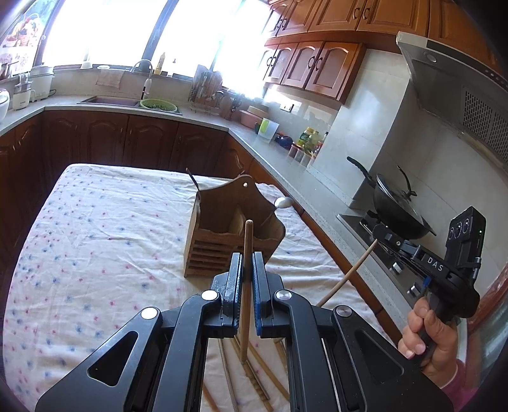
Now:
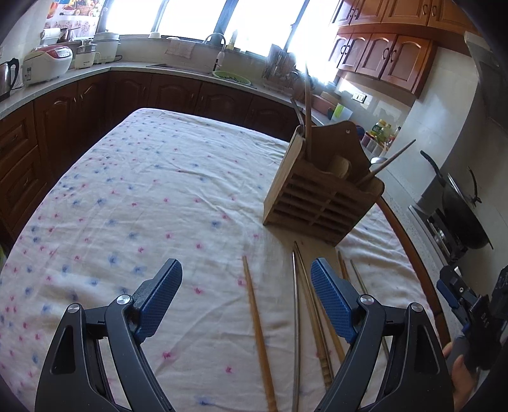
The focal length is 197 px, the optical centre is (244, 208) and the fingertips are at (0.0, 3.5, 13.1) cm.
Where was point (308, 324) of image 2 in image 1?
[232, 354]
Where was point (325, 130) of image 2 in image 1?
[221, 190]
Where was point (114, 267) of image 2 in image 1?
[82, 335]
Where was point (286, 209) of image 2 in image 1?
[199, 264]
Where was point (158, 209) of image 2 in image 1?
[100, 281]
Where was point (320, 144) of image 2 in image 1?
[219, 203]
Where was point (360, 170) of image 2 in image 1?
[263, 215]
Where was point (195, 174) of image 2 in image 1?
[122, 239]
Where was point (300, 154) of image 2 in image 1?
[196, 225]
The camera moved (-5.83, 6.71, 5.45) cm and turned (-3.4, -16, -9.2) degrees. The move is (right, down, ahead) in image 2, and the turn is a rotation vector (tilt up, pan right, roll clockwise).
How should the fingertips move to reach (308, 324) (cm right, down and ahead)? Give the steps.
Match in image 1: (232, 354)
Lens distortion: too large to triangulate
Depth by eye: about 19.3 cm
Right of the camera: about 7.5 cm
Down from the camera: about 13.7 cm
From the fingertips = (right, down, depth) - fingertips = (7.5, 13.7, 19.3) - (0.0, 3.5, 13.1) = (7.5, 10.2, 6.2) cm
Between the fingers? no
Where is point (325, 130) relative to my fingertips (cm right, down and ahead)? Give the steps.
Match in image 1: (221, 190)
Lens distortion: too large to triangulate
Depth by eye: about 25.1 cm
Right of the camera: about 11.7 cm
Down from the camera: about -11.2 cm
From the fingertips = (right, down, depth) - fingertips = (11.7, -11.2, 25.1) - (0.0, 3.5, 13.1) = (11.7, -14.7, 12.0) cm
Between the fingers? no
